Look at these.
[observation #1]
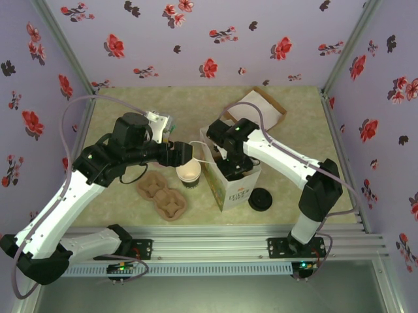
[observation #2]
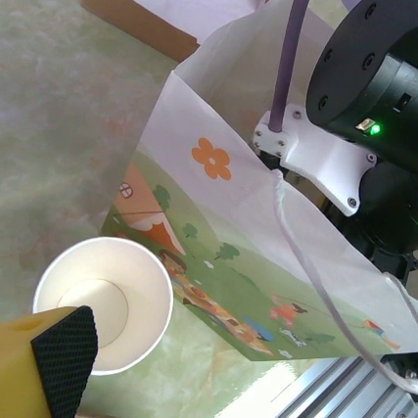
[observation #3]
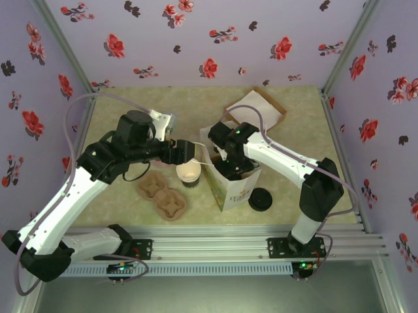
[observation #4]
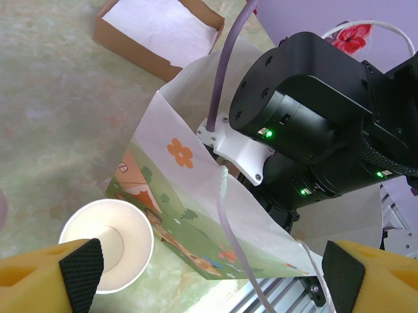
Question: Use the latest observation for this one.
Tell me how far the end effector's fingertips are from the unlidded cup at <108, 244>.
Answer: About 29.7 cm.

